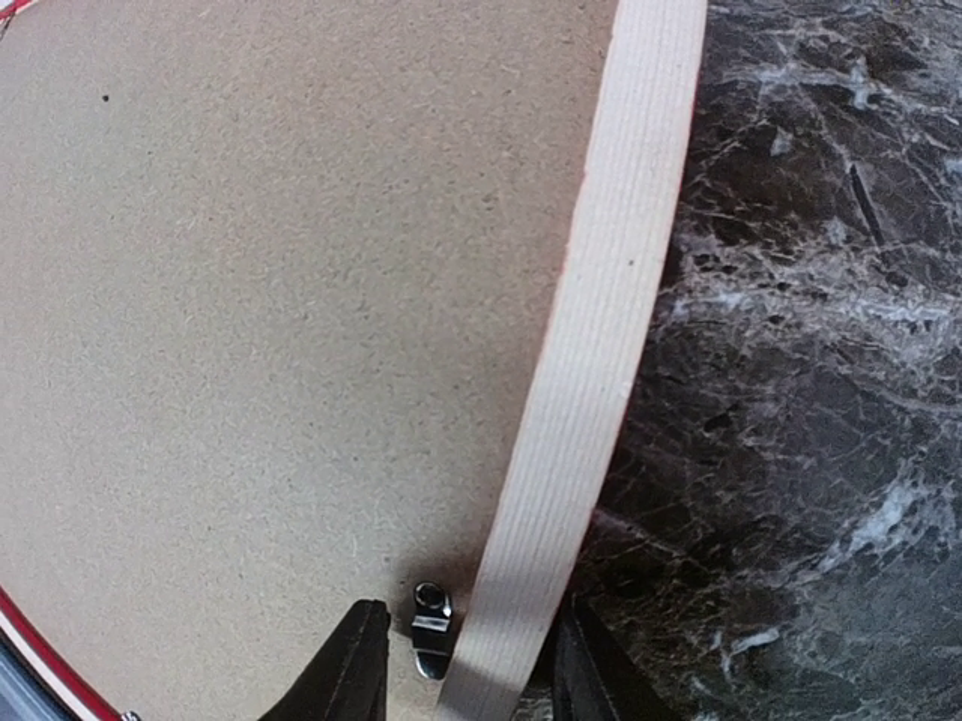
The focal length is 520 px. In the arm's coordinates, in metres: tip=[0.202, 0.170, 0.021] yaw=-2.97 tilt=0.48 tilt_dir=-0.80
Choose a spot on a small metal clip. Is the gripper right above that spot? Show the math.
Small metal clip: pixel (432, 630)
Where the gripper would land: (469, 622)
Offset right in the picture ≈ -0.010 m
Offset up in the picture ≈ -0.007 m
Picture right, in the arm's axes = (cos(yaw), sin(yaw)) = (cos(-2.97), sin(-2.97)) = (-0.985, -0.171)
Picture up, in the arm's axes = (-sin(yaw), cos(yaw)) = (0.171, -0.985)
Move = offset right × picture right + offset up × picture up = -0.010 × (-0.985, -0.171) + (-0.007) × (0.171, -0.985) = (0.009, 0.009) m
Target = tip + move = (0.202, 0.170) + (0.009, 0.009) = (0.211, 0.179) m
Distance to move = √(0.009² + 0.009²) = 0.013 m
Lined up (within 0.02 m)? 0.013 < 0.02, so yes
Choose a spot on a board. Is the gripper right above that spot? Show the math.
Board: pixel (606, 292)
Where the gripper would land: (469, 622)
Offset right in the picture ≈ 0.024 m
Offset up in the picture ≈ 0.063 m
Picture right, in the arm's axes = (cos(yaw), sin(yaw)) = (cos(-2.97), sin(-2.97)) = (-0.985, -0.171)
Picture up, in the arm's axes = (-sin(yaw), cos(yaw)) = (0.171, -0.985)
Move = offset right × picture right + offset up × picture up = 0.024 × (-0.985, -0.171) + 0.063 × (0.171, -0.985) = (-0.013, -0.066) m
Target = tip + move = (0.202, 0.170) + (-0.013, -0.066) = (0.189, 0.104) m
Distance to move = √((-0.013)² + (-0.066)²) = 0.067 m
Lined up (within 0.02 m)? 0.067 ≥ 0.02, so no
